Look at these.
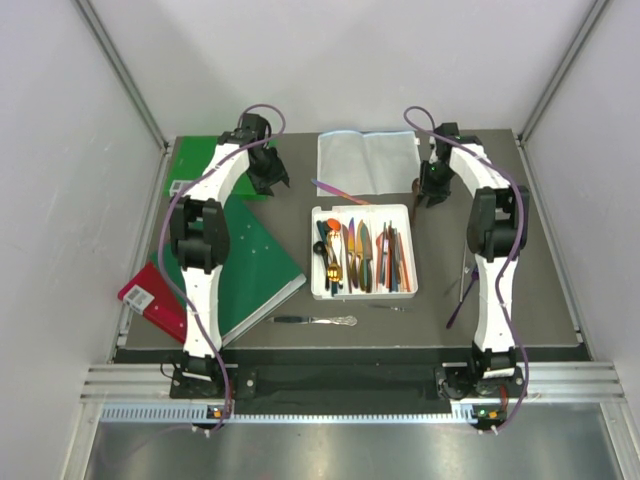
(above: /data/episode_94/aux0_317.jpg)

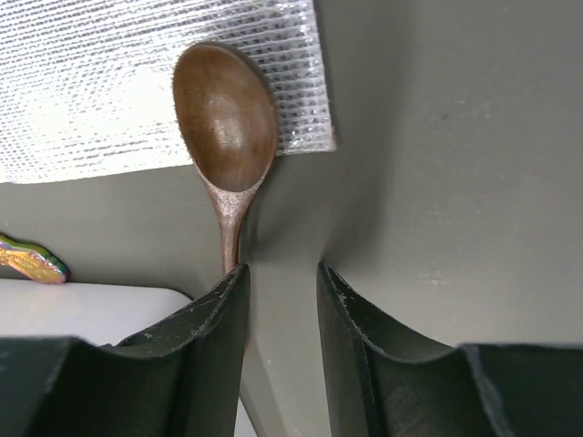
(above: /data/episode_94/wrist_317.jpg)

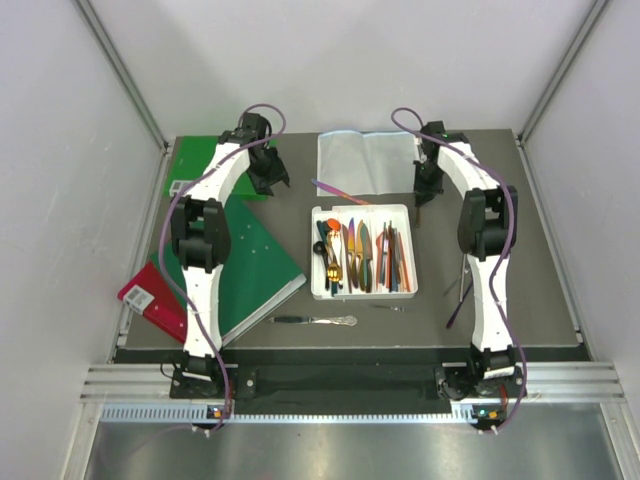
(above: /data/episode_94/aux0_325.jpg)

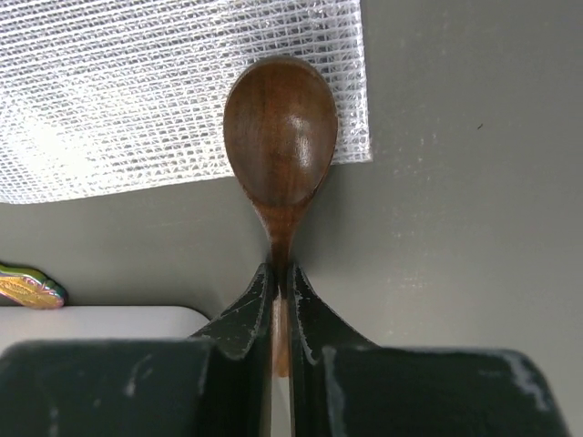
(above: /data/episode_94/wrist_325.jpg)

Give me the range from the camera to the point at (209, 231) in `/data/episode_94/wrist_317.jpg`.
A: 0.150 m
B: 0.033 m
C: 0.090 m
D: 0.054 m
A
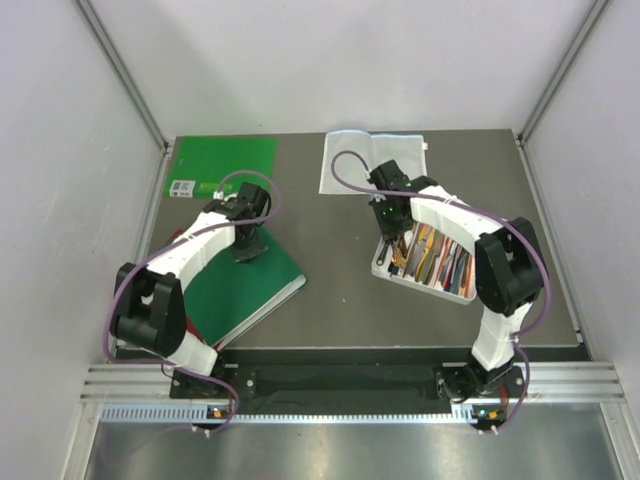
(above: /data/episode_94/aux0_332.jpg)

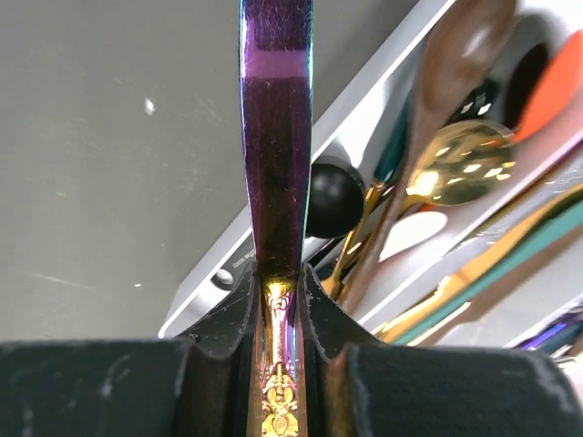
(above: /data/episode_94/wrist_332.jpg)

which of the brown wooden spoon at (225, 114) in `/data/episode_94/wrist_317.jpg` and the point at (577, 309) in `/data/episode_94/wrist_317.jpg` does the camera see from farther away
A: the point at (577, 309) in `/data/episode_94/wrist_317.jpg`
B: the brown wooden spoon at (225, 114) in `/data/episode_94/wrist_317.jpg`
A
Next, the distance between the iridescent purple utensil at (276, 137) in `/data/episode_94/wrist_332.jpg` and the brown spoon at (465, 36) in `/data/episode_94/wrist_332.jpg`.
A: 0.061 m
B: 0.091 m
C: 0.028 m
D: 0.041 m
B
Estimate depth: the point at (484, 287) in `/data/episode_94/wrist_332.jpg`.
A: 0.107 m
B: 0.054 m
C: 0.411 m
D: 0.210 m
D
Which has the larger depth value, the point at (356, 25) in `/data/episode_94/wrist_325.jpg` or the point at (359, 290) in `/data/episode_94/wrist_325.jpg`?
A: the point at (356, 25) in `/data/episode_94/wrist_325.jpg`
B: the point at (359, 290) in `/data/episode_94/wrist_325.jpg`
B
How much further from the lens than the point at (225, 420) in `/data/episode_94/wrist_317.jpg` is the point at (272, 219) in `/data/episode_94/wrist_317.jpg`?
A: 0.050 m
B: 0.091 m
A
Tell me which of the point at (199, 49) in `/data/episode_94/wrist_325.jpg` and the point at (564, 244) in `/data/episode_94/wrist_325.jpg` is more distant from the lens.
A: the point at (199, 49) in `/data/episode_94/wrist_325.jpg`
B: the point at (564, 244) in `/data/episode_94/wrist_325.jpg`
B
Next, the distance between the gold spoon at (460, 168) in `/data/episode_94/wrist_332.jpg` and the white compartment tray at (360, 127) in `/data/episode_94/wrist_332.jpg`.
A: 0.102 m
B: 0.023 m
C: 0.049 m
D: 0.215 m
C
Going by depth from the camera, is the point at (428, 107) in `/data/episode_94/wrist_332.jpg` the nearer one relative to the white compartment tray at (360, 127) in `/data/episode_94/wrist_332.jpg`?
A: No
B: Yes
B
